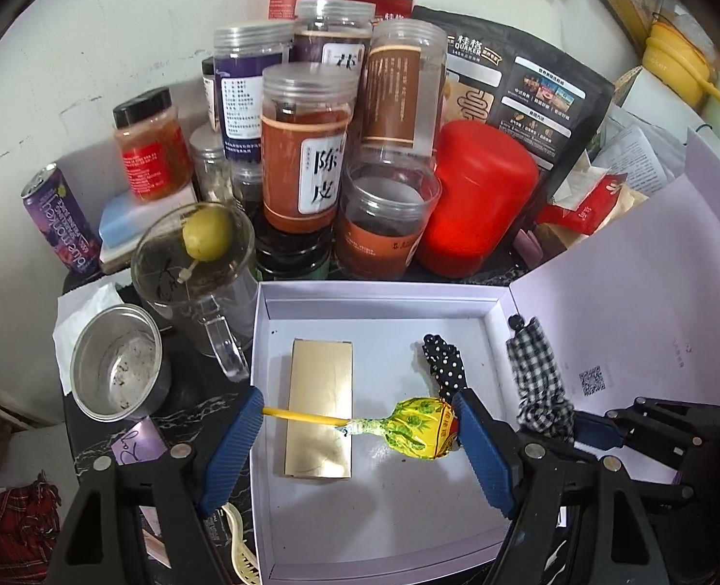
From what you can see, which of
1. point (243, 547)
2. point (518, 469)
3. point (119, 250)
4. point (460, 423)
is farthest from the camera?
point (119, 250)

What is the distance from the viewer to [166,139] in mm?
205

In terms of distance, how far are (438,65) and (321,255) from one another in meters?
0.175

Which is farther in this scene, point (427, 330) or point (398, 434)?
point (427, 330)

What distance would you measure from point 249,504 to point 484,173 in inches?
12.53

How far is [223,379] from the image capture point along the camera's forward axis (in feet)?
0.740

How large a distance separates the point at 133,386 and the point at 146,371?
0.021 metres

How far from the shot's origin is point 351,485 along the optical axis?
19.2 centimetres

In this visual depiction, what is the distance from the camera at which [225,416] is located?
3.33 inches

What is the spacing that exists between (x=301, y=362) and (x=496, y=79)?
13.26 inches

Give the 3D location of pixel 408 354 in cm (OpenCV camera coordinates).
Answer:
(4.4, 5.5, 26.1)

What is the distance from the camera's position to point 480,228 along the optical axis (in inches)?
10.12

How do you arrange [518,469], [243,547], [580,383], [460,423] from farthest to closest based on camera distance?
[580,383] > [243,547] > [460,423] > [518,469]

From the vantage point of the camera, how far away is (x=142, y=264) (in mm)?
159

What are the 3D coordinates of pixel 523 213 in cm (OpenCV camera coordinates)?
(21.2, -10.4, 33.6)

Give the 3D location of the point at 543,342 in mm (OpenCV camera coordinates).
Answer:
(96, 25, 132)

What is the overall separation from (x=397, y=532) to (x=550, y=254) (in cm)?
35.3

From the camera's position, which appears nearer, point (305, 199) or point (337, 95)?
point (337, 95)

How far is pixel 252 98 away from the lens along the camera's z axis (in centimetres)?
16.5

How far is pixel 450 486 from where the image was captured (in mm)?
199

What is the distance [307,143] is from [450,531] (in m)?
0.301

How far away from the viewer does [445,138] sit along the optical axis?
0.739 ft

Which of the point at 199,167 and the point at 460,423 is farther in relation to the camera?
the point at 199,167
